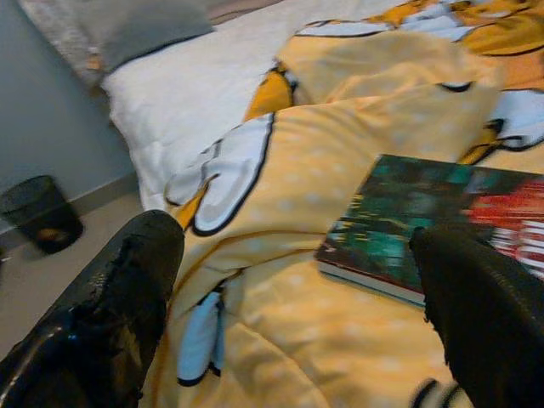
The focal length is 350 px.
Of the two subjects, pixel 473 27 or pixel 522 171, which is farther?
pixel 473 27

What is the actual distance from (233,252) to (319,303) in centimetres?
7.2

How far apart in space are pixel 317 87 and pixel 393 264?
0.245 m

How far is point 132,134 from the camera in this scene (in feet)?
2.481

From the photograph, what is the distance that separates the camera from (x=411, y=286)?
8.49 inches

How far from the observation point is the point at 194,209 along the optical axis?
11.65 inches

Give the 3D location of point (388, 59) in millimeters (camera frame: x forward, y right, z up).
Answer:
(398, 134, 164)

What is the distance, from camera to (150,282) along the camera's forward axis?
0.078 metres

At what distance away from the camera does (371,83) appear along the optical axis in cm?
37.0

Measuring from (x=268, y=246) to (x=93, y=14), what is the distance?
126.1 centimetres

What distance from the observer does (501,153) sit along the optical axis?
0.993 ft

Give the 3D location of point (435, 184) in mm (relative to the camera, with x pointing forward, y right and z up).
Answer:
(280, 132, 14)

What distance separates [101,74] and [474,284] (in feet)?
4.350

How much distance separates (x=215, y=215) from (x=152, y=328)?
0.195 meters

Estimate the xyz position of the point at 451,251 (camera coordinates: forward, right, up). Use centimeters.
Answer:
(8.3, 4.3, -1.2)

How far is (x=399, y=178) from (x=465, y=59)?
19.0 centimetres

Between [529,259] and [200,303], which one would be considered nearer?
[529,259]

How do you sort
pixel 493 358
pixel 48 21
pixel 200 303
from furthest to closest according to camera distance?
1. pixel 48 21
2. pixel 200 303
3. pixel 493 358

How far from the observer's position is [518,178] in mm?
264

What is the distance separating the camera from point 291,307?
247mm

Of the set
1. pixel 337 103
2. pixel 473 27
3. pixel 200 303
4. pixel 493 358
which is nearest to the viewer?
pixel 493 358

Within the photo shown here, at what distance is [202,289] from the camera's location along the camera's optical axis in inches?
10.50

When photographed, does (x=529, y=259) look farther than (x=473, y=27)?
No
